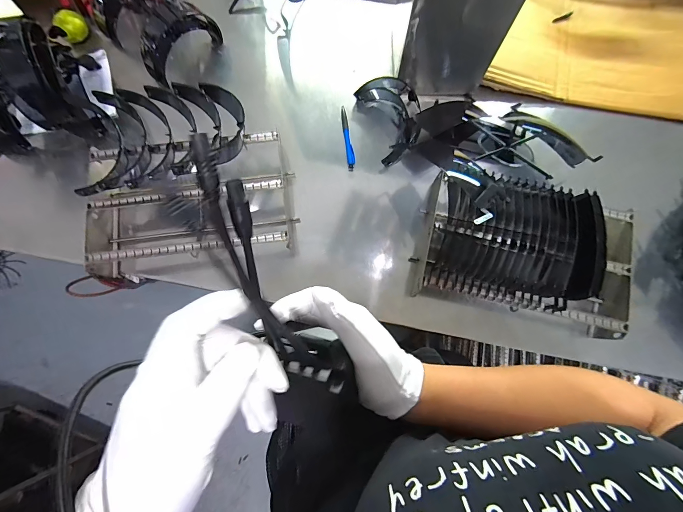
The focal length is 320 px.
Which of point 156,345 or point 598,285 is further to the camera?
point 598,285

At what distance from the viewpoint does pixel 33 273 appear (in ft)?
4.305

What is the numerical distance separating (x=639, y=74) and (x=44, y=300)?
6.460ft

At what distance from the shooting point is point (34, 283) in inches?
51.54

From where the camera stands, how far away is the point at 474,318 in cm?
53.8

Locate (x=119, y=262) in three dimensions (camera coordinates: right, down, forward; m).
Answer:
(-0.366, 0.010, 0.534)

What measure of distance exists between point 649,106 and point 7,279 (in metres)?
2.117

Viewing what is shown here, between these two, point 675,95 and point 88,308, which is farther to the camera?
point 88,308

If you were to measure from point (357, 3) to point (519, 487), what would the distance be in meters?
0.805

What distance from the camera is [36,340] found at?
127.3 centimetres

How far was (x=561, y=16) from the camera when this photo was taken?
63.0 cm

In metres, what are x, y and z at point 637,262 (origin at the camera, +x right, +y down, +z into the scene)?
(0.556, 0.011, 0.607)

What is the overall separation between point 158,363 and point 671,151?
34.91 inches

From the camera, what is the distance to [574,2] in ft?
2.130

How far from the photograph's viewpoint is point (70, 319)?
1.294m

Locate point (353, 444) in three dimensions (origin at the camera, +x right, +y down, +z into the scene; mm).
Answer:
(10, 161, 276)

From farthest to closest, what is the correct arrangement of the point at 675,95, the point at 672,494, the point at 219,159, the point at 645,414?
the point at 675,95 > the point at 219,159 > the point at 645,414 > the point at 672,494

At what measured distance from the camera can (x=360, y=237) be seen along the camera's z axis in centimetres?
119.9

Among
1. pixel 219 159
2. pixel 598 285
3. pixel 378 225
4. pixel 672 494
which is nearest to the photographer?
pixel 672 494

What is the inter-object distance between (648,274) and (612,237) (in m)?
0.147

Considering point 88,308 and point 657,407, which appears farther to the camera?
point 88,308

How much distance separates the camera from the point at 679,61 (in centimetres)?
61.2

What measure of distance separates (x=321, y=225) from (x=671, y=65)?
0.938 m
